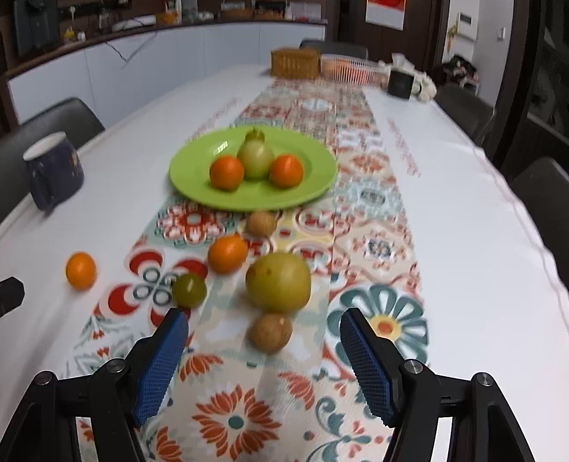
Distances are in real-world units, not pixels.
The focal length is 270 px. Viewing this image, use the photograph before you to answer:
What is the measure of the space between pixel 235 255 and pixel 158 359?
0.15 metres

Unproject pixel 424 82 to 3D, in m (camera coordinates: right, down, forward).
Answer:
(0.540, -0.562, 0.816)

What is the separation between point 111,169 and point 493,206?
628 millimetres

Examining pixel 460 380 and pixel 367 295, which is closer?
pixel 460 380

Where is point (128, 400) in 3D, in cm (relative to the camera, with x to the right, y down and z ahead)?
(-4.3, 4.8, 5.6)

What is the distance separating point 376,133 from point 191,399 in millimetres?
530

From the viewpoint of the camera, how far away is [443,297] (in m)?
0.23

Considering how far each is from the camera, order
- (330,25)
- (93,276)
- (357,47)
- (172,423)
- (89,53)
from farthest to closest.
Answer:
(330,25)
(357,47)
(89,53)
(93,276)
(172,423)

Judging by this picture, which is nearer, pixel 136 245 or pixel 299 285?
pixel 299 285

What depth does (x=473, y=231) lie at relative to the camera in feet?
0.99

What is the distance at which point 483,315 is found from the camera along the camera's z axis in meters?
0.21

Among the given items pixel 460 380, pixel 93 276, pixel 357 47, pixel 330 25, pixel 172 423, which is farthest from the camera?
pixel 330 25

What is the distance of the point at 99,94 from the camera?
871 mm

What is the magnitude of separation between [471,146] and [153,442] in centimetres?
78.8

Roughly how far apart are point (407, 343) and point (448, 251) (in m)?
0.14

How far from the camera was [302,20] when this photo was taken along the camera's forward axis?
59.47 inches

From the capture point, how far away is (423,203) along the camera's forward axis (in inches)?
13.20

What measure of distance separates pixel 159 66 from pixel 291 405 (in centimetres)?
164.1

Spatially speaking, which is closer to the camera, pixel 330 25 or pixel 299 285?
pixel 299 285

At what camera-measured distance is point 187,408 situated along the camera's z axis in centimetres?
14.6

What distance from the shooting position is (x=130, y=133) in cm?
46.3

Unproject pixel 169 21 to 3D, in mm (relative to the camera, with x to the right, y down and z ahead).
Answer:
(-720, -1396, 1265)

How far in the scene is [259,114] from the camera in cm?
52.9
